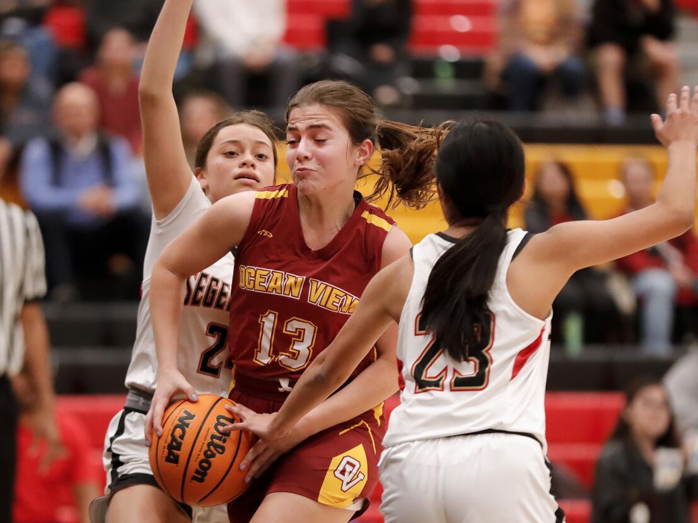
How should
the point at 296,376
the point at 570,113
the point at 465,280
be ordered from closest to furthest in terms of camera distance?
the point at 465,280 → the point at 296,376 → the point at 570,113

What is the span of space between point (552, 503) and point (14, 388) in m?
6.47

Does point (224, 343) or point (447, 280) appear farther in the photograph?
point (224, 343)

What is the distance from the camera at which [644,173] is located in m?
17.6

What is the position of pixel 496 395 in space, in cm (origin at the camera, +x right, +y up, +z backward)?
(38, -35, -624)

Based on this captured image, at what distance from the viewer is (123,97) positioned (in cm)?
1941

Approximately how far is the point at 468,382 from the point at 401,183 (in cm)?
172

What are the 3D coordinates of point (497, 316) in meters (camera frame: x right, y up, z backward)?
(0.39, -0.14, -6.26)

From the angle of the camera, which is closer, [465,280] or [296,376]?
[465,280]

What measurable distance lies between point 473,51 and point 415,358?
19.1 meters

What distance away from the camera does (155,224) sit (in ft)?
26.4

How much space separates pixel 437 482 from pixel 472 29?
19924mm

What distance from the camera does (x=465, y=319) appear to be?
6.21 m

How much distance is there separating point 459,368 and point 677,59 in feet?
56.0

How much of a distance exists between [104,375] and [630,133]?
7.28m

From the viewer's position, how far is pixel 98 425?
1493 cm

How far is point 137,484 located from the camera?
7.55 meters

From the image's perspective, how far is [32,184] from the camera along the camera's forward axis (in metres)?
17.6

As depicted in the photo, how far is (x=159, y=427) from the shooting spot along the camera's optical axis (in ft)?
23.0

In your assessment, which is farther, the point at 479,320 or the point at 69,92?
the point at 69,92

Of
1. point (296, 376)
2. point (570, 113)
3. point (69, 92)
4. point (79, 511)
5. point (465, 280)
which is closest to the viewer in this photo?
point (465, 280)

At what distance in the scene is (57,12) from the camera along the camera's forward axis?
2470 centimetres

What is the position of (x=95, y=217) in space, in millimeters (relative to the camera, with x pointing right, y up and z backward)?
(-1834, 317, -17348)
